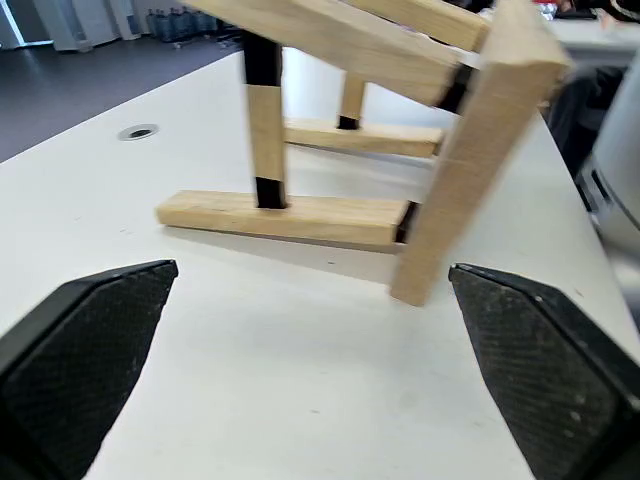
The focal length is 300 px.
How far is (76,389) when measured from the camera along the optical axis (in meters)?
0.063

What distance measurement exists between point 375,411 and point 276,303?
86 mm

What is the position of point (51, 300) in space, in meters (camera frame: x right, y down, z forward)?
(-0.056, 0.009, 0.063)

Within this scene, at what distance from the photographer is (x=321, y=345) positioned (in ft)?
0.577

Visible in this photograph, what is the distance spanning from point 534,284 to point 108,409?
0.101 metres

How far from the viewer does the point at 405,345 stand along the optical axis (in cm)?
17.5

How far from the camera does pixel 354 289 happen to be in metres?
0.202

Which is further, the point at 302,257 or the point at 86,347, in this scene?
the point at 302,257

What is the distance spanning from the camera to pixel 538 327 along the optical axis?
0.065 m

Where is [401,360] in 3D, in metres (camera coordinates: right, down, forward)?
(0.046, 0.058, 0.168)

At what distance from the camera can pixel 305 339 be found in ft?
0.587

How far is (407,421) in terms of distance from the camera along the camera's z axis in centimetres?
14.7

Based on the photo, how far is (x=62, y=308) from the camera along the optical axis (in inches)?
2.35

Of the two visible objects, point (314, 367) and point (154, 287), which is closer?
point (154, 287)

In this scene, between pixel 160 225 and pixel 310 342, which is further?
pixel 160 225

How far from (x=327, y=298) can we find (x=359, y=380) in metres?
0.056

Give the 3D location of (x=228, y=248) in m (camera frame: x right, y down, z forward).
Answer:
(-0.070, -0.006, 0.233)

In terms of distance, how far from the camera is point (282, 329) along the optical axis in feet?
0.605

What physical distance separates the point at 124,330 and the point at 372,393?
0.123m

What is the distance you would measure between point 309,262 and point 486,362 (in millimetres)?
148

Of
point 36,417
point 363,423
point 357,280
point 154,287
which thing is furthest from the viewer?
point 357,280

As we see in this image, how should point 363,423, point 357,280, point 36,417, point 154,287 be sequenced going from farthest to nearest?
point 357,280, point 363,423, point 154,287, point 36,417

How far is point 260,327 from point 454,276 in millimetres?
123
